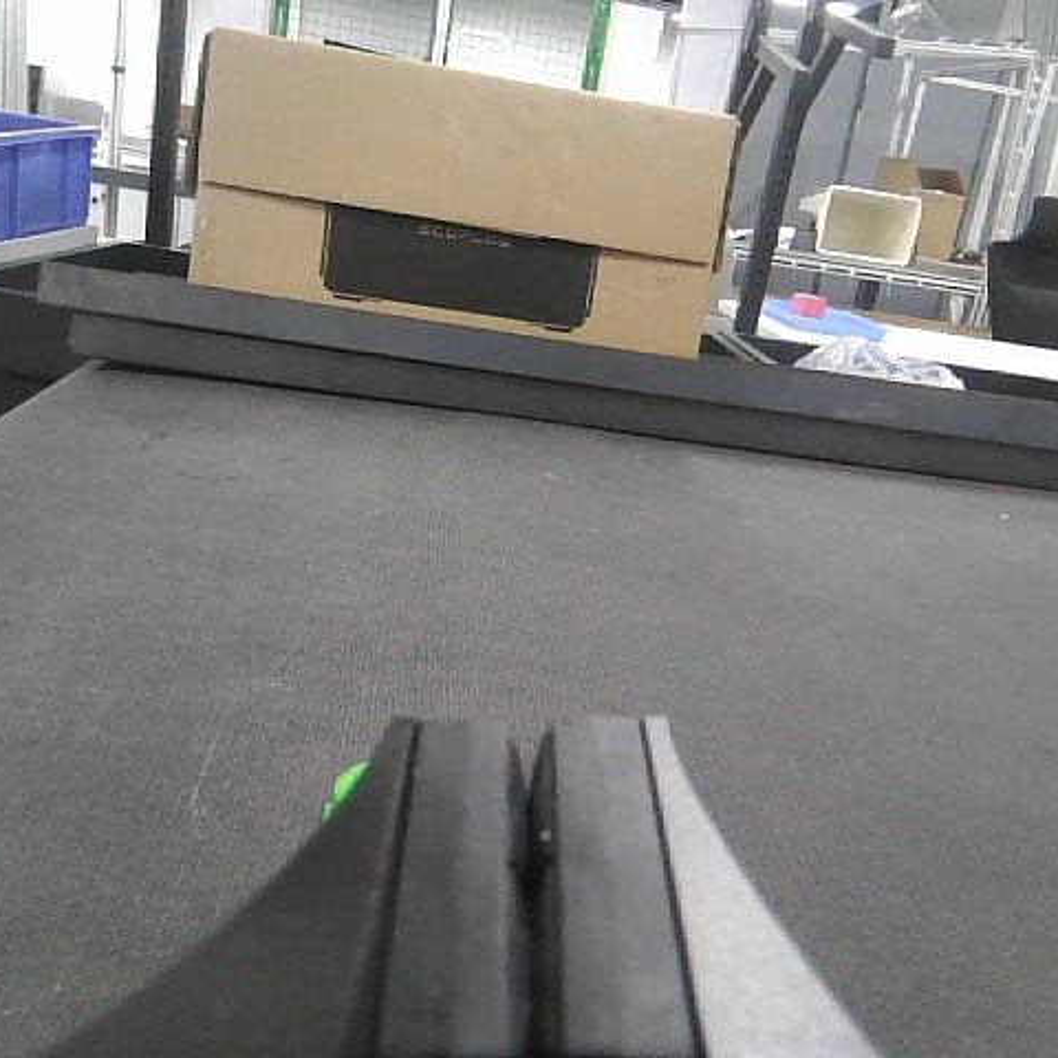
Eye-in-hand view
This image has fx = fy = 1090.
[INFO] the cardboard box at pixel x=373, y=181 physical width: 8 inches.
